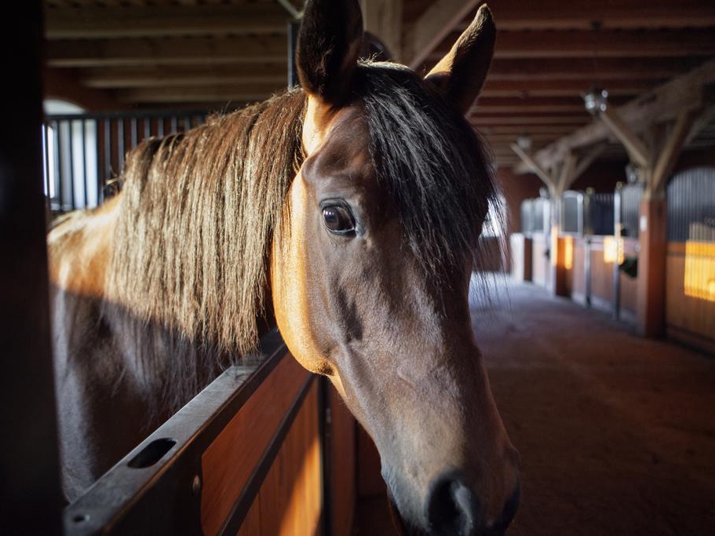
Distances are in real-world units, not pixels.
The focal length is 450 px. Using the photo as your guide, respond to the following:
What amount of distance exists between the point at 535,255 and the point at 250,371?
13.2 meters

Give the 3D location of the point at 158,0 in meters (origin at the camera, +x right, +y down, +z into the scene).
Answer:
(-1.99, -2.67, 4.45)

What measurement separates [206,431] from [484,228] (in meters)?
0.88

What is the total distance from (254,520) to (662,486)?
3042mm

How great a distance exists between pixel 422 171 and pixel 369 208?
13 cm

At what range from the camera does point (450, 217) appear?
0.92 meters

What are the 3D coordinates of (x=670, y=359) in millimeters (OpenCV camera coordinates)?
(3978, 1156, 5657)

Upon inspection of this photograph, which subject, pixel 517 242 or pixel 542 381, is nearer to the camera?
pixel 542 381

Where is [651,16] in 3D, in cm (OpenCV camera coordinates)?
(295, -253, 447)

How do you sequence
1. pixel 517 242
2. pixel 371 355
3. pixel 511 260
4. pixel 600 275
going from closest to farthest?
pixel 371 355
pixel 511 260
pixel 600 275
pixel 517 242

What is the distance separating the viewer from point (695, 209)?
244 inches

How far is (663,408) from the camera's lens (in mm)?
4176

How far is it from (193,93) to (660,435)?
7792mm

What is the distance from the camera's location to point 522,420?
3939 millimetres

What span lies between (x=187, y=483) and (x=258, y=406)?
44 cm

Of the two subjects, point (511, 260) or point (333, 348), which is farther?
point (511, 260)

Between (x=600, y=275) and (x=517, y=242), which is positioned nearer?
(x=600, y=275)

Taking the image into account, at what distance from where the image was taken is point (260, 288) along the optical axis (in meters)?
1.17

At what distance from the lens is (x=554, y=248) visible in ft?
35.6

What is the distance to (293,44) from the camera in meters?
2.33

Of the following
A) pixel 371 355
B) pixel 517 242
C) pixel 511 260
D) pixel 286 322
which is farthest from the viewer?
pixel 517 242

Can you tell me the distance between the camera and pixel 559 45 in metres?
5.24

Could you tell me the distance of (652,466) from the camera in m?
3.16
